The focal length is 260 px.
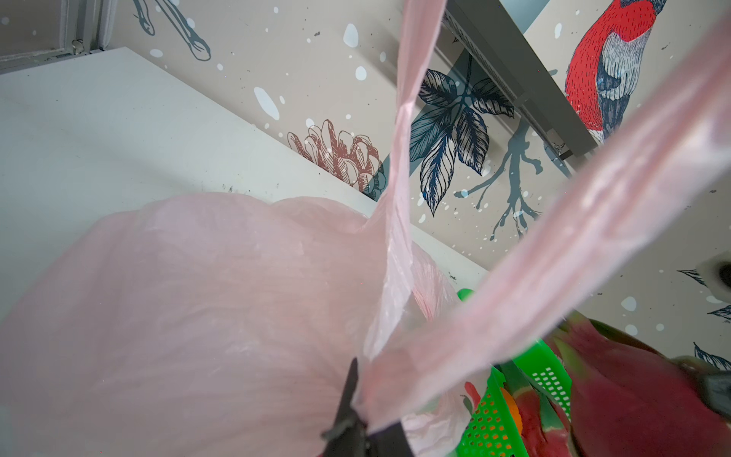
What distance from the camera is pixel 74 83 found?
0.32 metres

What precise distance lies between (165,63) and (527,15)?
0.69m

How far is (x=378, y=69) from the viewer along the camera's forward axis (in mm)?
523

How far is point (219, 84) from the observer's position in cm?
49.8

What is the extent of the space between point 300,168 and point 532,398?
53.0cm

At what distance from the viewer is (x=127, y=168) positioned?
0.29 m

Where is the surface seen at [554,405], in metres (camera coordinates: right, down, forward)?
(0.260, 0.232, 0.349)

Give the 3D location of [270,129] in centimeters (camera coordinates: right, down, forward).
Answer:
(-20.2, -19.0, 55.7)

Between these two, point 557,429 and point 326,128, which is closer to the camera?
point 557,429

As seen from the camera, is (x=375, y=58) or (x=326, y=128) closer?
(x=375, y=58)

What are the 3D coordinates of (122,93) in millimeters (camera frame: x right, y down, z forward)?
(-342, -172, 363)

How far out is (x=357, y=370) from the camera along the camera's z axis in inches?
3.45

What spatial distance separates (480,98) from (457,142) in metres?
0.10

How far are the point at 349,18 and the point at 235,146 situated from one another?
30.0 centimetres

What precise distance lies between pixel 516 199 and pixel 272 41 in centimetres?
72.4

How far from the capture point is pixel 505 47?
1.205ft

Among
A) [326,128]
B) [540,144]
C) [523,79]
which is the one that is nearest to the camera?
[523,79]

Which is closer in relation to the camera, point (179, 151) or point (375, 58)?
point (179, 151)

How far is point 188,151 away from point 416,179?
49.8 cm

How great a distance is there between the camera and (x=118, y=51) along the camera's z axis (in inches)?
16.23

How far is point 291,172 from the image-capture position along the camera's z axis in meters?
0.51

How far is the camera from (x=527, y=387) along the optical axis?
370 millimetres

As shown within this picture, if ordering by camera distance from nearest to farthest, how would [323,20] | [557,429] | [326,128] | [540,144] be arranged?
[557,429]
[323,20]
[326,128]
[540,144]
